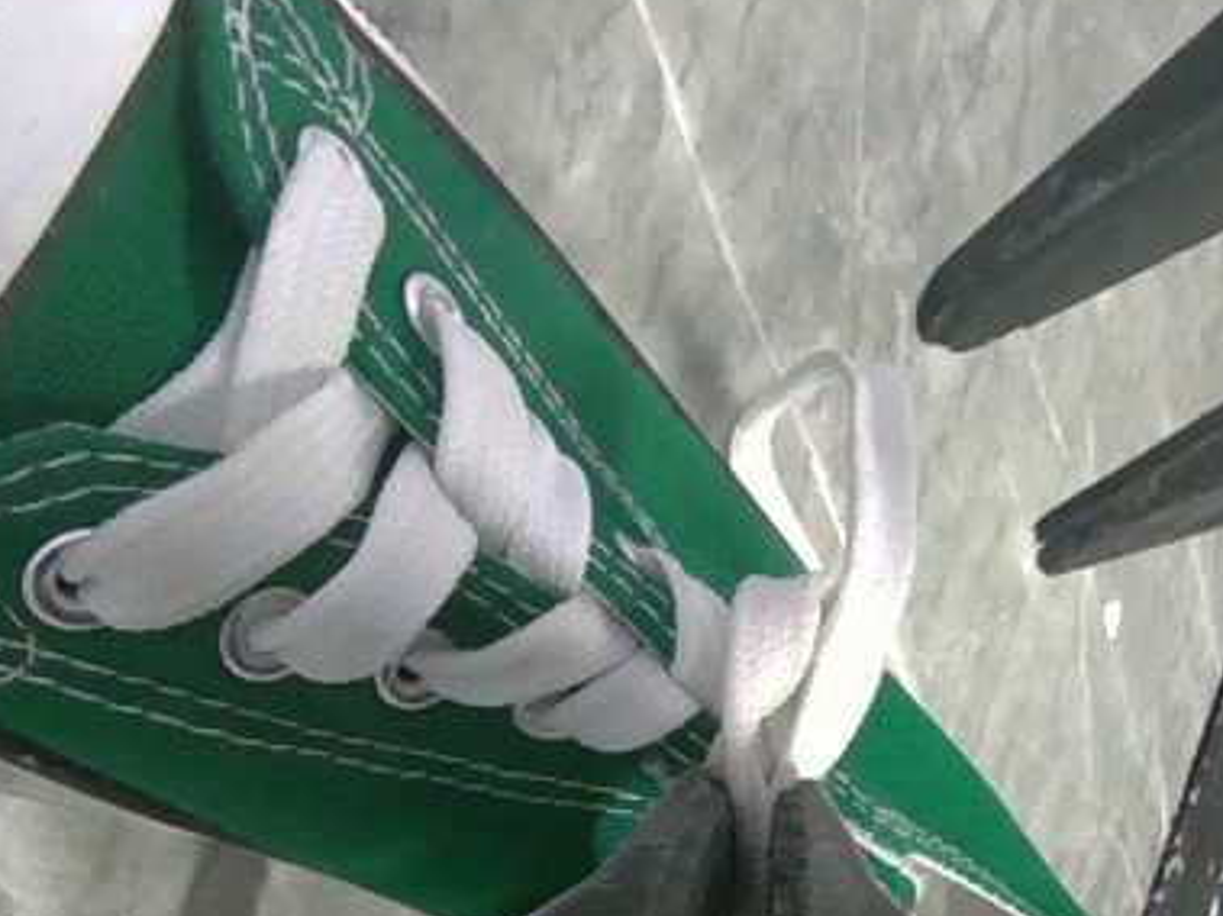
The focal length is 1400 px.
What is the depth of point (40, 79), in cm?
11.1
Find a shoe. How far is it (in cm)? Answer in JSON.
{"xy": [66, 424], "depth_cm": 11.2}
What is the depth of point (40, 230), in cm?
11.1
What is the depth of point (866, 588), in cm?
15.3
